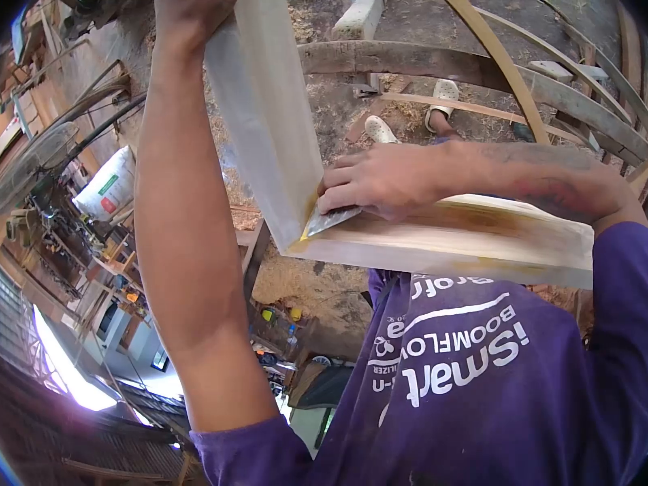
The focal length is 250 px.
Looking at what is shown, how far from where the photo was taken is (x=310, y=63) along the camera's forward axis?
0.290m

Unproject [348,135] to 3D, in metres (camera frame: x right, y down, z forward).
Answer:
(0.125, -0.547, 1.184)

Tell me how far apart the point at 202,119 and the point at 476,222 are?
1.062ft

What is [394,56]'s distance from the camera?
252mm

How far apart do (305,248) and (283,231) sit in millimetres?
38

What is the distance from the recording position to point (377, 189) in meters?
0.235

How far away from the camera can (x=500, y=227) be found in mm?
271

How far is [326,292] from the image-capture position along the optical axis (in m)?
2.528

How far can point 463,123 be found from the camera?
957 millimetres

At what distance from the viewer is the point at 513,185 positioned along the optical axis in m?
0.186

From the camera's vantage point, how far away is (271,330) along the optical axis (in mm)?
2173

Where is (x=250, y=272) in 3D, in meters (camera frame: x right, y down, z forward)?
(-0.524, 0.208, 1.725)

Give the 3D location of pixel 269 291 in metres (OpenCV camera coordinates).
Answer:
(-0.528, 0.465, 2.352)

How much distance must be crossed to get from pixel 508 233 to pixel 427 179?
154mm

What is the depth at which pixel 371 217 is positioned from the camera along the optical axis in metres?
0.322

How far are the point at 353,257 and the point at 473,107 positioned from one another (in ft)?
2.391
